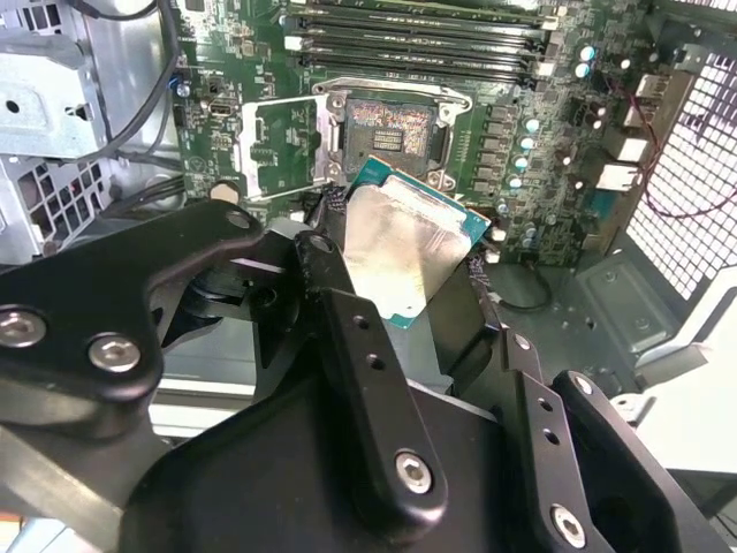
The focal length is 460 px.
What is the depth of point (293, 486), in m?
0.06
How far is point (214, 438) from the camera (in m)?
0.06
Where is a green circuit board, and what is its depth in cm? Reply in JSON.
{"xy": [510, 57], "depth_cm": 27.4}
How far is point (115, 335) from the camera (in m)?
0.07
